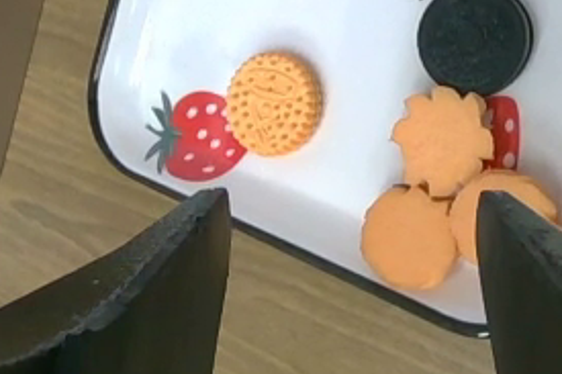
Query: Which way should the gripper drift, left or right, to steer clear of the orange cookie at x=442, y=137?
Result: Left.
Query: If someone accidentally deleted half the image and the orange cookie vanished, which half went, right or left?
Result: Right.
